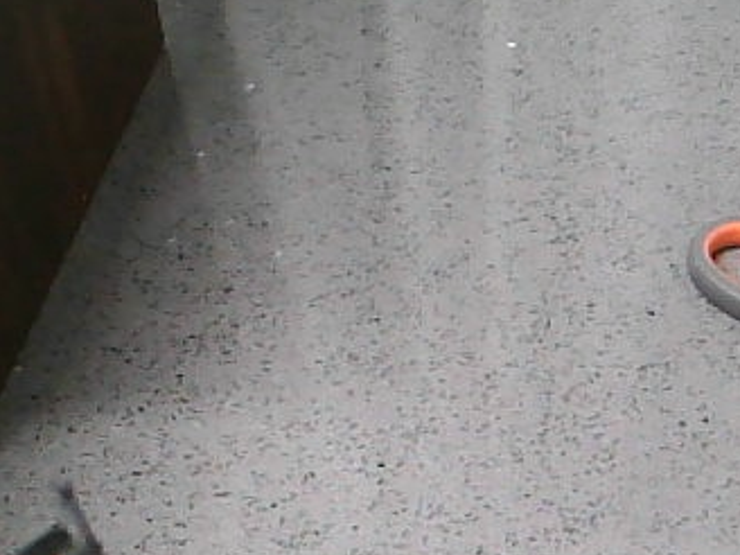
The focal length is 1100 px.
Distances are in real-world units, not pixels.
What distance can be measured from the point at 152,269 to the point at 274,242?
1.73 inches

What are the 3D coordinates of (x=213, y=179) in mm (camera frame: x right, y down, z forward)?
(-61, -38, 442)

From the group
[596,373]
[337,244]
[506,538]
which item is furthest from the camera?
[337,244]

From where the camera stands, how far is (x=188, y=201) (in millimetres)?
433

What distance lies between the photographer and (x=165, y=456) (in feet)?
1.11

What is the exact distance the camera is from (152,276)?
40.2 cm

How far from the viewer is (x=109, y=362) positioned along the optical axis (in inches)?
14.63

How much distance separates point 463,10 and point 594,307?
0.692 ft

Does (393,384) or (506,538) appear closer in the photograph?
(506,538)

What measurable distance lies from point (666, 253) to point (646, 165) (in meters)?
0.05

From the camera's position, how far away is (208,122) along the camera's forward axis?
471 mm

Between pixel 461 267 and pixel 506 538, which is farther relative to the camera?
pixel 461 267

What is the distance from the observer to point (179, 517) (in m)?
0.32

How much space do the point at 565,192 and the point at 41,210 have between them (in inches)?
7.42

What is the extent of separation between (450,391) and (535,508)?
0.05 metres

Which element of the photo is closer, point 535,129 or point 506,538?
point 506,538

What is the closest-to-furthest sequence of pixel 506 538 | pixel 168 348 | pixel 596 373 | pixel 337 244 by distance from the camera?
pixel 506 538
pixel 596 373
pixel 168 348
pixel 337 244

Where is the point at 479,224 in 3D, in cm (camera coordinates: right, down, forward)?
(4.1, -2.0, 41.1)

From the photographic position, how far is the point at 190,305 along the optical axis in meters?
0.39

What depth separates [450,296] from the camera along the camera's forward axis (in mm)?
383

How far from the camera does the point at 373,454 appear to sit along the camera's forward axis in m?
0.33

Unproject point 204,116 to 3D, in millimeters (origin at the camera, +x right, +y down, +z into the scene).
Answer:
(-69, -68, 476)

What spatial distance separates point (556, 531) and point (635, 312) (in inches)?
3.72
